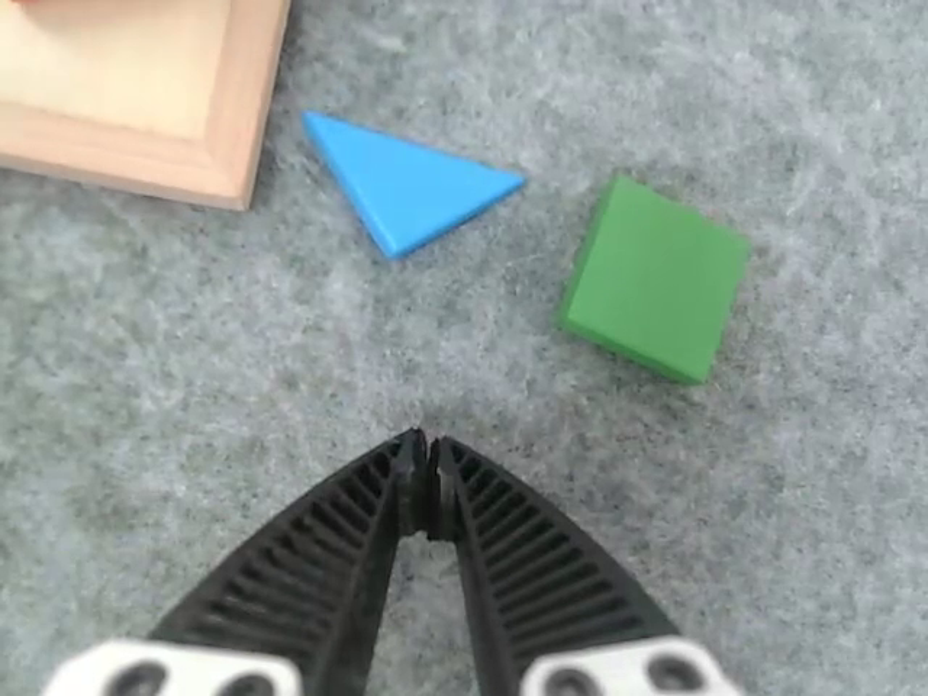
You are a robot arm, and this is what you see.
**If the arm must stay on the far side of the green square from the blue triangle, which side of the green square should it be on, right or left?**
right

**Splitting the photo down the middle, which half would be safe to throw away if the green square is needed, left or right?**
left

